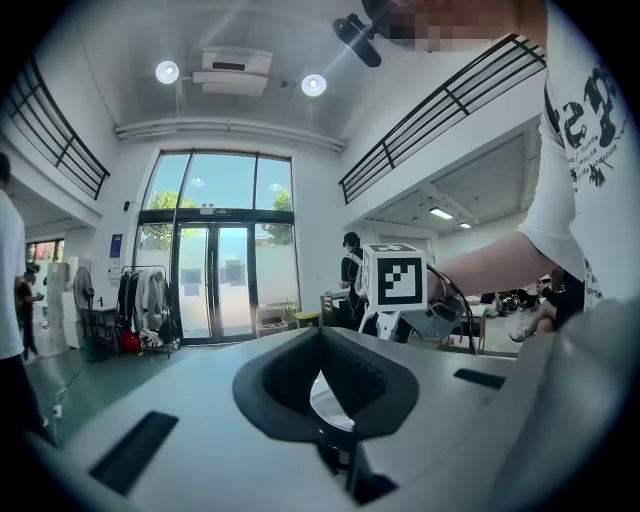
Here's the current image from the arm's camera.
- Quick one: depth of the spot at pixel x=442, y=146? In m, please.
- about 1.71m
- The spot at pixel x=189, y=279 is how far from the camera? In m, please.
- about 2.78m
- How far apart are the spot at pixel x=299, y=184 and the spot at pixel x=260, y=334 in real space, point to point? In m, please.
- about 3.84m
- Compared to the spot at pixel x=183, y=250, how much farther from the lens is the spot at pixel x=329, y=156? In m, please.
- about 1.77m
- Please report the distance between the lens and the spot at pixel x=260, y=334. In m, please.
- about 2.33m
